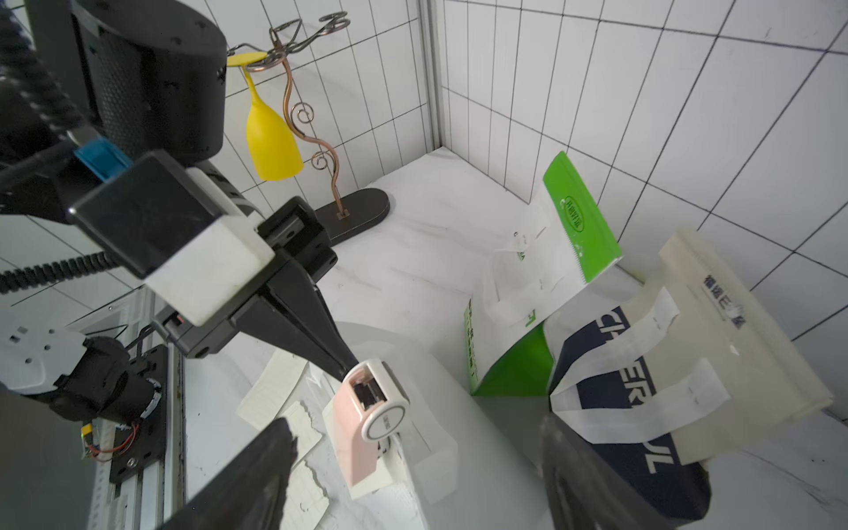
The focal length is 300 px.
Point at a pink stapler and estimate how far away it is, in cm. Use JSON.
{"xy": [369, 402], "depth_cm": 14.2}
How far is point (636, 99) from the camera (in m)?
0.37
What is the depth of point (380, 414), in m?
0.14
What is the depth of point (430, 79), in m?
0.72
